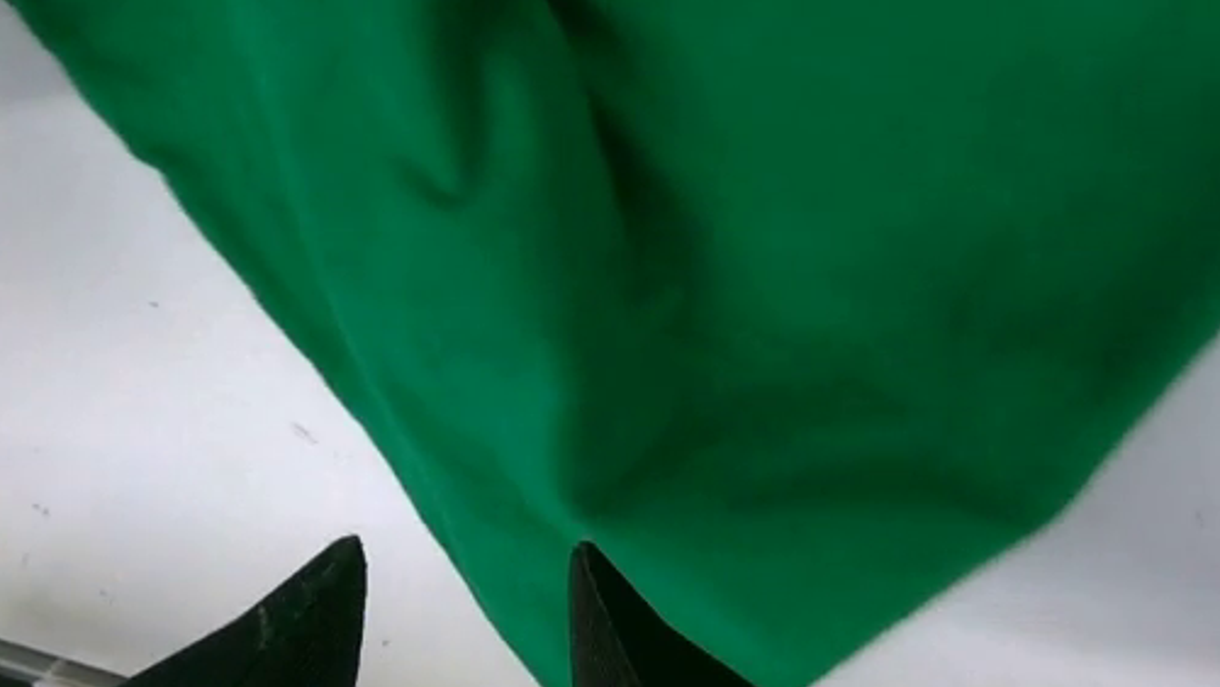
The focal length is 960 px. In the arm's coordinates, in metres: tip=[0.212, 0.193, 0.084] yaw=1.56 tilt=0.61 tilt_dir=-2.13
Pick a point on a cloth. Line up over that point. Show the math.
Cloth: pixel (748, 227)
Going straight down, the gripper lands at: (558, 466)
Error right in the image ~ 0.017 m
Error up in the image ~ 0.035 m
Image right, in the arm's axes = (cos(yaw), sin(yaw)) = (cos(1.56), sin(1.56)) = (0.011, 1.000)
Image up, in the arm's axes = (-sin(yaw), cos(yaw)) = (-1.000, 0.011)
Move = error right * image right + error up * image up = 0.017 * (0.011, 1.000) + 0.035 * (-1.000, 0.011) = (-0.035, 0.017) m
New position = tip + move = (0.212, 0.193) + (-0.035, 0.017) = (0.177, 0.210) m
Distance to move = sqrt((-0.035)**2 + 0.017**2) = 0.039 m
Already lined up (within 0.02 m)? 0.039 >= 0.02, so no
